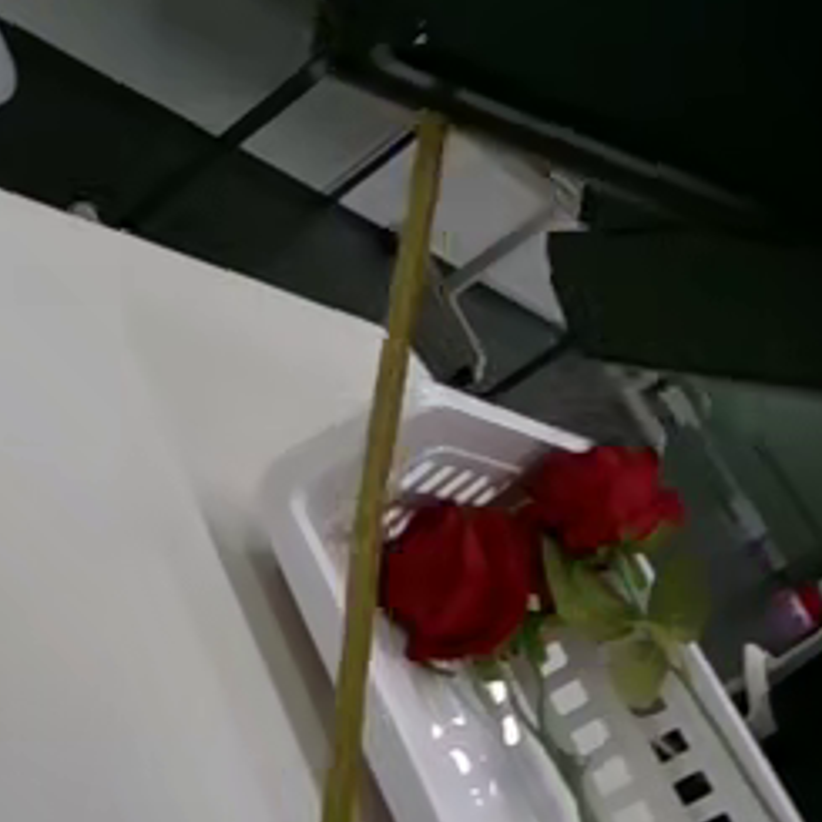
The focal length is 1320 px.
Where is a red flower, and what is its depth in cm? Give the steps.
Location: (451, 585)
Edges: (461, 508), (461, 659)
Size in the image = 659 - 508 = 151 px
Actual size ~ 7.8 cm
Distance = focal length * actual size / size in the image = 1320 * 7.8 / 151 = 68.2 cm
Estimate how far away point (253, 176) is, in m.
3.455
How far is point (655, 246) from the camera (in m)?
0.173
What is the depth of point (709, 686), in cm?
75.2
